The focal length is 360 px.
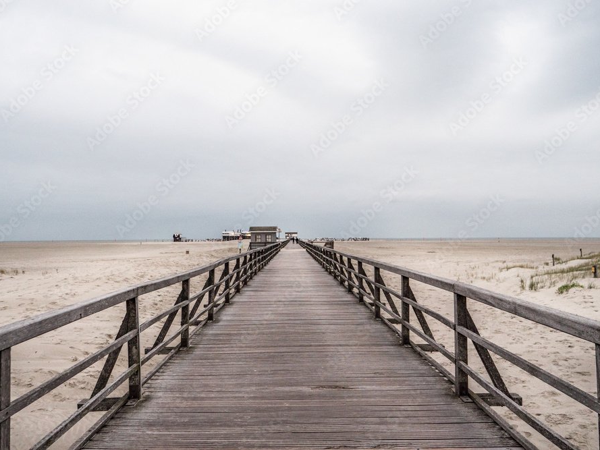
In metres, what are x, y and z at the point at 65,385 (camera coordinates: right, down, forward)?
(-3.64, 2.50, 5.62)

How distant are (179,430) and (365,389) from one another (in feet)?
5.69

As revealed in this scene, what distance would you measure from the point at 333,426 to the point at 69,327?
7478 millimetres

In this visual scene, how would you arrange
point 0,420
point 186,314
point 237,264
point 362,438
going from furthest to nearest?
point 237,264 → point 186,314 → point 362,438 → point 0,420

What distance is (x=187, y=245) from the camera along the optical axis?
7476cm

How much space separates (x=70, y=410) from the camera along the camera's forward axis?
4985mm

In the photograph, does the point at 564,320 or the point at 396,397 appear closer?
the point at 564,320

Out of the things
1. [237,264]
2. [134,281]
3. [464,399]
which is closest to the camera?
[464,399]

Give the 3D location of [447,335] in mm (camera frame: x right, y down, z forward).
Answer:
(3613, 2728, 8802)

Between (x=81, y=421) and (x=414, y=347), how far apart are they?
458cm

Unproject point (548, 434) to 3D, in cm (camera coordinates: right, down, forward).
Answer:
(152, 129, 219)

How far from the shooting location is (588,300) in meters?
9.98

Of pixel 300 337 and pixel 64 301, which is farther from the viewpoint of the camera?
pixel 64 301

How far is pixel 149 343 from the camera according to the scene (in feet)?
26.6

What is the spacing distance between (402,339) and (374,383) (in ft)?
4.73

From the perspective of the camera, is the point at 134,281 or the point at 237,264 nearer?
the point at 237,264

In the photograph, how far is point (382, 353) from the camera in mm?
4602

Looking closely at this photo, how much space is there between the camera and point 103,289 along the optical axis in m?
12.2

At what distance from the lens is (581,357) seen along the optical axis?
6822 mm

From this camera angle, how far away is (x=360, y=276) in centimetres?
782

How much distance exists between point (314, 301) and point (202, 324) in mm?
3216

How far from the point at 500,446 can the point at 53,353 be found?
7.22m

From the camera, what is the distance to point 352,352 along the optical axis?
4711mm
